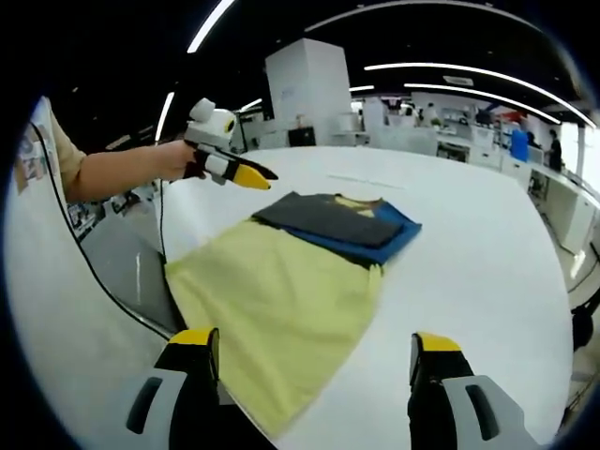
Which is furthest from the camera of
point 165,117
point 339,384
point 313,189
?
point 165,117

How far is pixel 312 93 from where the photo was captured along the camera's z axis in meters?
2.393

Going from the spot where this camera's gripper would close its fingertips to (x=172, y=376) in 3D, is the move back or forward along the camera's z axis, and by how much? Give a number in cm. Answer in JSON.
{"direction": "back", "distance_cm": 7.6}

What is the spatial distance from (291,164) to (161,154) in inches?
29.36

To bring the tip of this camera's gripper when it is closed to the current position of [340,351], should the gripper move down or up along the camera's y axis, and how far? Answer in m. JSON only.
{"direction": "down", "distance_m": 0.054}

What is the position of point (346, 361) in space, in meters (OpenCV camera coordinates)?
(0.035, 0.115, 0.160)

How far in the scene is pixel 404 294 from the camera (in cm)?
21.5

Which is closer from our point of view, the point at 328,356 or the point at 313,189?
the point at 328,356

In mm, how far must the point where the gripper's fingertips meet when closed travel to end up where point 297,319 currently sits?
94

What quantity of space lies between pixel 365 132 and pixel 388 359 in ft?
8.860

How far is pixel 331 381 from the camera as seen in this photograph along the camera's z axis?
0.472ft

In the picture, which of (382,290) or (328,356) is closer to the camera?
(328,356)

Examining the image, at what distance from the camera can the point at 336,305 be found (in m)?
0.219

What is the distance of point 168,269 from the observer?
13.23 inches

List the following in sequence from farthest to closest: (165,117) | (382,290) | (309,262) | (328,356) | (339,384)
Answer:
1. (165,117)
2. (309,262)
3. (382,290)
4. (328,356)
5. (339,384)

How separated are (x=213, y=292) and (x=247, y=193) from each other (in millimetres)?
451

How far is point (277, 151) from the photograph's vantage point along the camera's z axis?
1465 millimetres

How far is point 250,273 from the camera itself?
11.52 inches

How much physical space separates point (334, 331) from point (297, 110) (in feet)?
10.976

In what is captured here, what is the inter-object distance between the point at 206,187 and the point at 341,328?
3.100ft

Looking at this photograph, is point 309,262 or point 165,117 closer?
point 309,262

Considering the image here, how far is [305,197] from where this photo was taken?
501mm

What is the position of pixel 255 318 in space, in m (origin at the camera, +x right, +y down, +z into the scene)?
(-0.064, 0.096, 0.220)

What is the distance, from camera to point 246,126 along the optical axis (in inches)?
183.06

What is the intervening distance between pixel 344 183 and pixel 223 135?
0.397 m

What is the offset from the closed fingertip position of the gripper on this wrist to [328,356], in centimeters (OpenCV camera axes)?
(0.8, 5.8, 3.9)

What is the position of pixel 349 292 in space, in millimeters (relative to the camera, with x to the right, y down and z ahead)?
(49, 65, 229)
